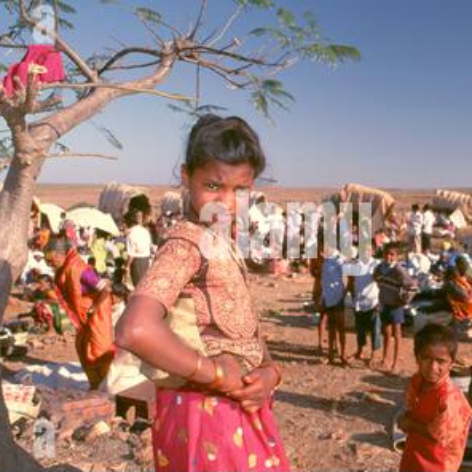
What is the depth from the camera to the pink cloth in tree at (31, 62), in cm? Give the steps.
Edge pixels: (2, 81), (64, 65)
Physical size across the view ≈ 29.3 cm
Size in pixels = √((64 − 2)² + (81 − 65)²) = 64 px
Focal length ≈ 560 px
Depth = focal length × physical size ÷ size in pixels = 560 × 29.3 ÷ 64 = 256.4 cm
